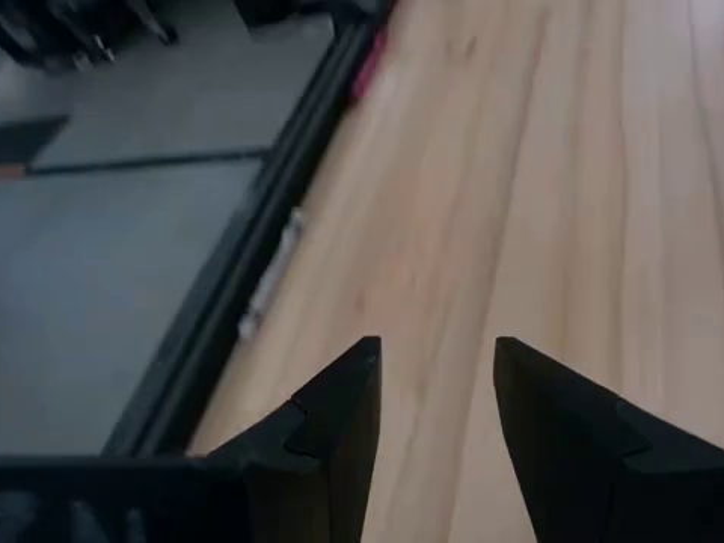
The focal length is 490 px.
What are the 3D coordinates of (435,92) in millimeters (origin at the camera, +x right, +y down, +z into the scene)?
(50, -121, 328)

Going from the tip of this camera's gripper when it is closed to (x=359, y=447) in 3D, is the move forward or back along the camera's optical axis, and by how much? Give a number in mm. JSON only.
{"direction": "back", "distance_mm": 33}

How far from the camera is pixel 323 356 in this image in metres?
0.24

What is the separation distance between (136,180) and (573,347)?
2.36 m

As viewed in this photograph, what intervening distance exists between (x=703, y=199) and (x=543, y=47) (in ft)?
0.53

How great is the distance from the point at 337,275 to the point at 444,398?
95mm

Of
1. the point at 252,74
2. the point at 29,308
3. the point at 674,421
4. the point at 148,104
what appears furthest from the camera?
the point at 148,104

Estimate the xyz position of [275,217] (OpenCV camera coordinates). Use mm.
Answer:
(-51, -32, 294)

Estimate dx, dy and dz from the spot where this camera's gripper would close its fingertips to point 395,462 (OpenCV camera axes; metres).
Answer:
(-0.006, 0.056, 0.085)

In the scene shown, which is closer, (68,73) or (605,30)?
(605,30)

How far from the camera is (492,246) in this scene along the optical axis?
0.773 ft

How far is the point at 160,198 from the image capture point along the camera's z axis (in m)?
2.08

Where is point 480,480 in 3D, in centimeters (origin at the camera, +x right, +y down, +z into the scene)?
(4.4, 7.7, 17.6)

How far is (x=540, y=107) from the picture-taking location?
28.0 centimetres

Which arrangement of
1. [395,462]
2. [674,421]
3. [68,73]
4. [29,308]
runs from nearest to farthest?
[674,421] < [395,462] < [29,308] < [68,73]

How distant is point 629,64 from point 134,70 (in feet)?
11.17

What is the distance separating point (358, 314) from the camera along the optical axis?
24.5 cm

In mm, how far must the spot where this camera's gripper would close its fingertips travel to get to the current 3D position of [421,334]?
116

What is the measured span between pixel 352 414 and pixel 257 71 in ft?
8.68

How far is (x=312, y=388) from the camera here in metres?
0.08

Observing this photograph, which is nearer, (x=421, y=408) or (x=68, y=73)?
(x=421, y=408)

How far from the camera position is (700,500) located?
0.04 m

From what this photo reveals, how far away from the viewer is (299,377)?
9.30 inches

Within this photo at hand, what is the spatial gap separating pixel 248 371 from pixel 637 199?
207 millimetres

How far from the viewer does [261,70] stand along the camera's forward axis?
244.1 cm

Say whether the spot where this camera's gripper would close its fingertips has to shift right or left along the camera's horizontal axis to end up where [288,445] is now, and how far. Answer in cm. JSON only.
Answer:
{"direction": "left", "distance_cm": 2.8}
